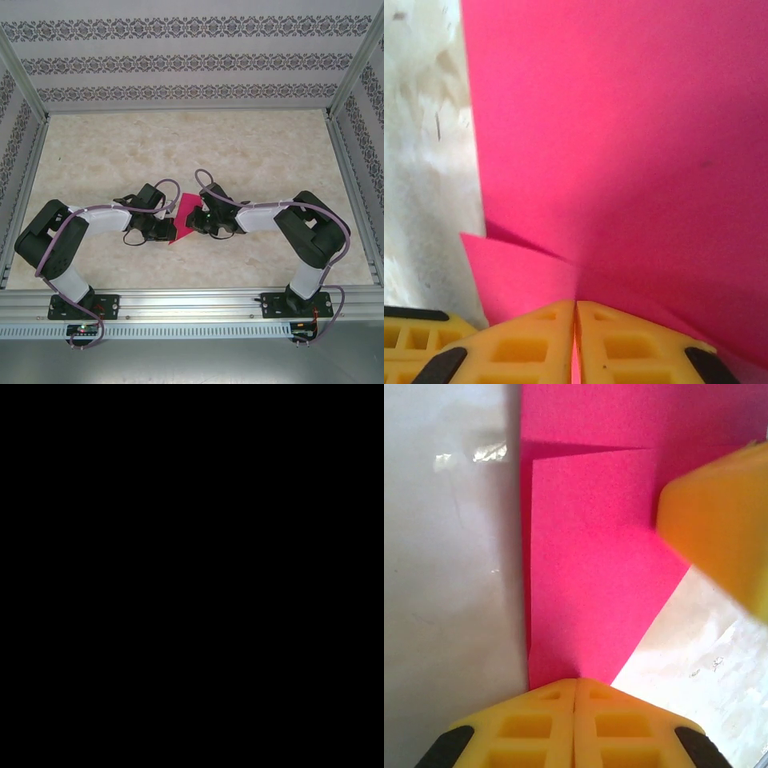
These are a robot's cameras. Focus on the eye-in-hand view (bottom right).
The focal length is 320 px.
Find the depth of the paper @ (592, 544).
Roughly 8.0 centimetres.
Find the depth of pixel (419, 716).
Roughly 6.8 centimetres.
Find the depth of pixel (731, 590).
Roughly 6.8 centimetres.
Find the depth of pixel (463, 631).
Roughly 6.8 centimetres.
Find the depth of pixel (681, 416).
Roughly 8.6 centimetres.
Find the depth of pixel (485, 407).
Roughly 5.8 centimetres.
